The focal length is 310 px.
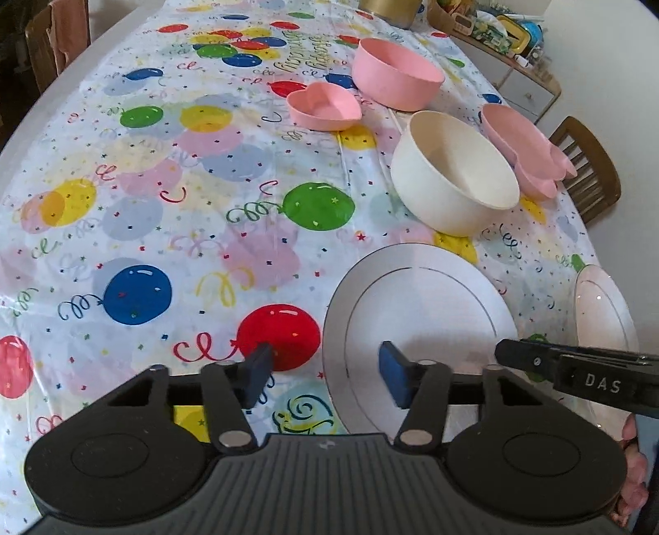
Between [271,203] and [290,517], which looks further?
[271,203]

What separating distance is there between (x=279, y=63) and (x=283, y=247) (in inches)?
10.55

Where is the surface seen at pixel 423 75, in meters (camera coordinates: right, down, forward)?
(0.127, -0.260, 0.327)

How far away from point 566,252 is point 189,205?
41.2cm

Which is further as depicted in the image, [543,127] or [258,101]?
[543,127]

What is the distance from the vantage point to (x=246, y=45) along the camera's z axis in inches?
12.68

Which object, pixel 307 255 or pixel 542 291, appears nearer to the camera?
pixel 307 255

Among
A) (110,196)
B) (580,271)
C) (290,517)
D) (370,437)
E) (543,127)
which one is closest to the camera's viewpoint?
(290,517)

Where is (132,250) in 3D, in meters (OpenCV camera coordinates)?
(-0.124, -0.015, 0.169)

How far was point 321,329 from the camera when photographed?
0.181 metres

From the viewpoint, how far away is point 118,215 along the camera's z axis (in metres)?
0.176

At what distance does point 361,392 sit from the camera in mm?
163

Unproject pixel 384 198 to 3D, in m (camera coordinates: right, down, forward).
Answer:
(0.047, -0.061, 0.242)

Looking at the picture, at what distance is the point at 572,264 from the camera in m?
0.297

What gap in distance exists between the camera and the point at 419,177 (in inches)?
8.11

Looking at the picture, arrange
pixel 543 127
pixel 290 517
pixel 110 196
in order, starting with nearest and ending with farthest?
1. pixel 290 517
2. pixel 110 196
3. pixel 543 127

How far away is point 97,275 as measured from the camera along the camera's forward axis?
0.155 metres

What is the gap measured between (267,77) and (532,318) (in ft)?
1.216

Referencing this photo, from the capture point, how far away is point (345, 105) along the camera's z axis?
280mm

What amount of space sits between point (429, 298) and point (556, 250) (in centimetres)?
22.9

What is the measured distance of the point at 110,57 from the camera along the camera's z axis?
0.258 m

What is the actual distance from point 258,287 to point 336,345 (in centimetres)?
5.8

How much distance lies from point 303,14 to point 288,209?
1.666 feet
